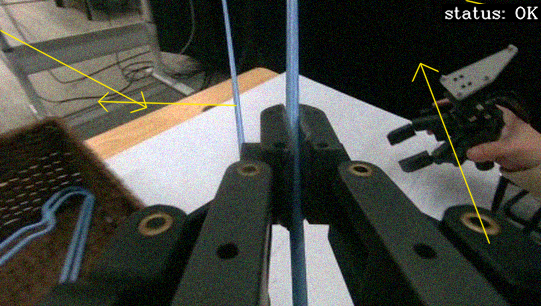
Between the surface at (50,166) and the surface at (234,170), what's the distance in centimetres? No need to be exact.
~36 cm
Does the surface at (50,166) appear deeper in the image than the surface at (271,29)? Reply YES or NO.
NO
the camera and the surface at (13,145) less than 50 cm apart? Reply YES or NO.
YES
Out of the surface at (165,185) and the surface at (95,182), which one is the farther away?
the surface at (165,185)
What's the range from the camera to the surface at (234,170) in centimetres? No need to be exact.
~8 cm
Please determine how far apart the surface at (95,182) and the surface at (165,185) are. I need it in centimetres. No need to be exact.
~10 cm
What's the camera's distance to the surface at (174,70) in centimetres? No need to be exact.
~209 cm
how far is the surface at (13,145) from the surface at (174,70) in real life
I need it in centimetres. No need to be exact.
~196 cm
